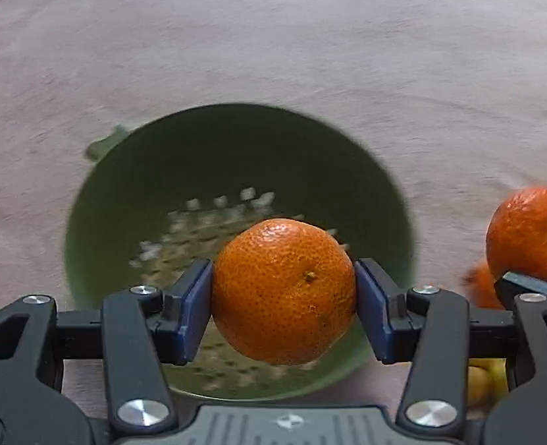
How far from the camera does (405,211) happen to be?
28.5cm

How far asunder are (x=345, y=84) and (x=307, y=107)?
54mm

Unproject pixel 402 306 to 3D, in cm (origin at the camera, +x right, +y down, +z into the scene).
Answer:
(3.0, 2.1, 11.4)

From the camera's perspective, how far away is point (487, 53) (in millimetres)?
504

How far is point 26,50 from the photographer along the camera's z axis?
46.7 centimetres

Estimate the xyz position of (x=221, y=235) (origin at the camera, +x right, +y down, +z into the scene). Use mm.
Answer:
(-37, 9, 356)

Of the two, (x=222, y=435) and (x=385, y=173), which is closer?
(x=222, y=435)

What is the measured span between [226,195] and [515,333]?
0.287 metres

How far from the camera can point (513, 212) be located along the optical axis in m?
0.171

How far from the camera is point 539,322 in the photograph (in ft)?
0.280

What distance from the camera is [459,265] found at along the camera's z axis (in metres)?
0.352

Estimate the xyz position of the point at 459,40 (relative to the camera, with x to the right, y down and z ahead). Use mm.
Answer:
(216, -207, 515)

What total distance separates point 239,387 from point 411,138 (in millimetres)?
261

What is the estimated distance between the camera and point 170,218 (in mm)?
350

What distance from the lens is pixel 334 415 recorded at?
6.7 cm

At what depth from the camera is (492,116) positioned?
1.450ft

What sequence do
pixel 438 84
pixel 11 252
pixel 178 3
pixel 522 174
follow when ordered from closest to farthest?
pixel 11 252 → pixel 522 174 → pixel 438 84 → pixel 178 3

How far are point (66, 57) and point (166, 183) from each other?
0.239m

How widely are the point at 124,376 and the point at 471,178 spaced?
38.1 cm

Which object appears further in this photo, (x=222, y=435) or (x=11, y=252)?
(x=11, y=252)

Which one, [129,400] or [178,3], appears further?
[178,3]

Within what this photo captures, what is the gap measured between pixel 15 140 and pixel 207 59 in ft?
0.670

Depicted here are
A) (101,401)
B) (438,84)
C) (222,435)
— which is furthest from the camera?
(438,84)
